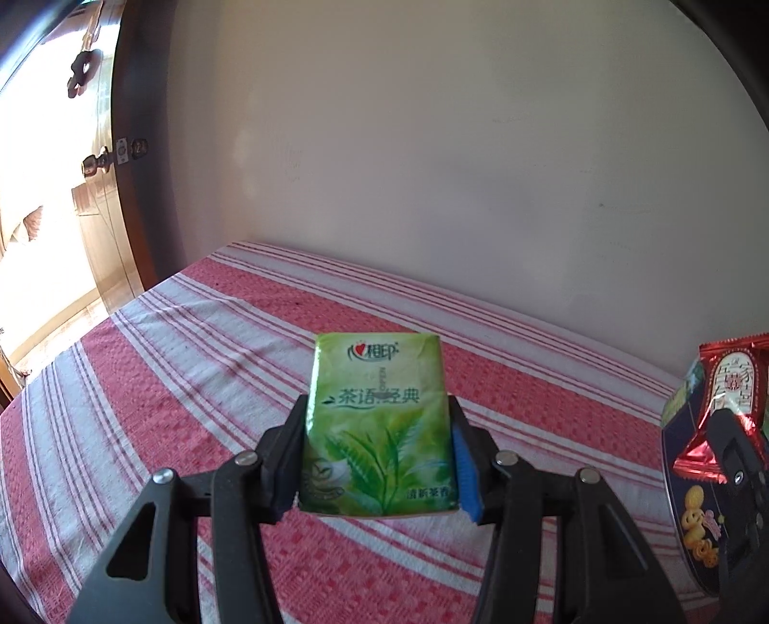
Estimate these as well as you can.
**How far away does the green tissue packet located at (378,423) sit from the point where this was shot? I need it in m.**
0.095m.

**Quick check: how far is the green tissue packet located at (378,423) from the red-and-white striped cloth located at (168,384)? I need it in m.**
0.187m.

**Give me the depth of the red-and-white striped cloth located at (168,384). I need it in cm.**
18.5cm.

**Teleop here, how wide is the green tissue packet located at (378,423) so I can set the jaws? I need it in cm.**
5.0cm.

